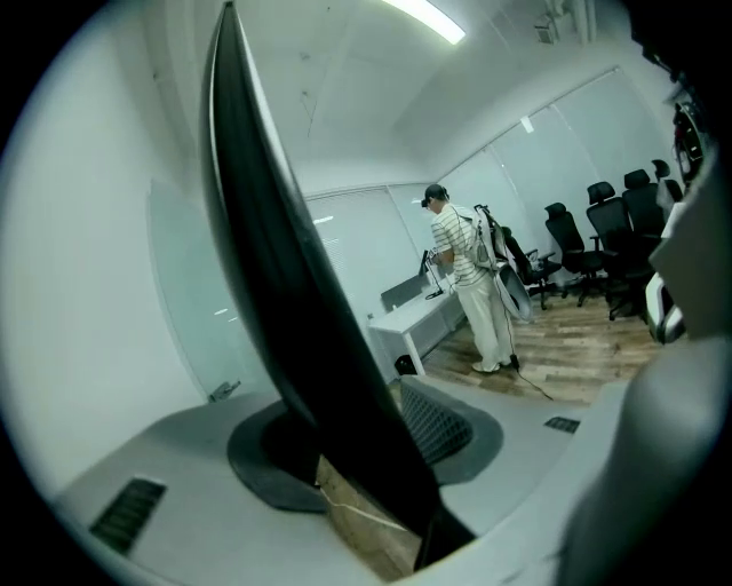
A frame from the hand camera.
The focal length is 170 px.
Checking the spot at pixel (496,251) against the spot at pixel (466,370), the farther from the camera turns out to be the spot at pixel (466,370).
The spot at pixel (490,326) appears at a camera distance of 1.19m.
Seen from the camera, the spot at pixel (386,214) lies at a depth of 2.15m.
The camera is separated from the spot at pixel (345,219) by 1.91m.
